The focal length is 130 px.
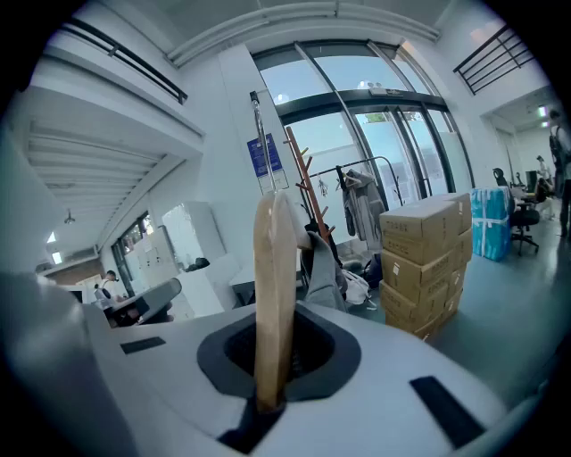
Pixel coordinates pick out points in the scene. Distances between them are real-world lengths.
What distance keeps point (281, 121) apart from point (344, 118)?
0.924 meters

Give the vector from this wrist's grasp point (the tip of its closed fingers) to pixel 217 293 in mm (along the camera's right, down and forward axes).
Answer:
(-622, 512, 1001)

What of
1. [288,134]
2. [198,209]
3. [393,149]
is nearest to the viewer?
[288,134]

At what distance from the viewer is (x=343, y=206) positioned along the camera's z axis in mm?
1604

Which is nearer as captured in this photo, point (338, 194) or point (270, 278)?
point (270, 278)

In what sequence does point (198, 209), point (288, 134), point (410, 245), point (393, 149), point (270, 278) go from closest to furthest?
point (270, 278), point (410, 245), point (288, 134), point (198, 209), point (393, 149)

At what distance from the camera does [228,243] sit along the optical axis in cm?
156.1

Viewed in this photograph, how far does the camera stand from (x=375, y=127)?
4.780 feet

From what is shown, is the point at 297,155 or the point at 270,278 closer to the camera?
the point at 270,278

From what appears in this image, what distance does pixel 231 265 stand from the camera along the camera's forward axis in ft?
4.735

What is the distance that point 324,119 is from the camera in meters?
1.551

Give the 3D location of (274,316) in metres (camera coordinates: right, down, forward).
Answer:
(-0.006, 0.050, 0.072)

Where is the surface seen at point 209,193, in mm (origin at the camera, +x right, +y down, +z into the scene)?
(-940, -479, 1504)

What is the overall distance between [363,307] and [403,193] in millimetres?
1661

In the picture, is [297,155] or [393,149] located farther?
[393,149]

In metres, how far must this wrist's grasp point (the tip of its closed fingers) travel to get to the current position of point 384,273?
1.077

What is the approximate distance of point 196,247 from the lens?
47.11 inches

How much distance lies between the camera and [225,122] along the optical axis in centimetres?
135.2

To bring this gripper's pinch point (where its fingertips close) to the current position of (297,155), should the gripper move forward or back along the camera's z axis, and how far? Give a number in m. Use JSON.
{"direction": "forward", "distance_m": 0.615}

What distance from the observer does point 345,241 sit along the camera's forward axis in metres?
1.693

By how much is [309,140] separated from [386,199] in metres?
1.342

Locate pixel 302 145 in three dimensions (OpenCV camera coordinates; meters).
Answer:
(0.237, -1.169, 1.642)

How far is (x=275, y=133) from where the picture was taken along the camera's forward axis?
1.316m

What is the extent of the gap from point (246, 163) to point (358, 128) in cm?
158.4

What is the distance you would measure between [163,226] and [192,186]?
0.637 meters

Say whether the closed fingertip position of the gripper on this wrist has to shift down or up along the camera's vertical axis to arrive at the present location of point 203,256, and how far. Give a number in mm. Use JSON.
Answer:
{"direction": "down", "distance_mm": 190}

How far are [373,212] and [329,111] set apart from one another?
1.606m
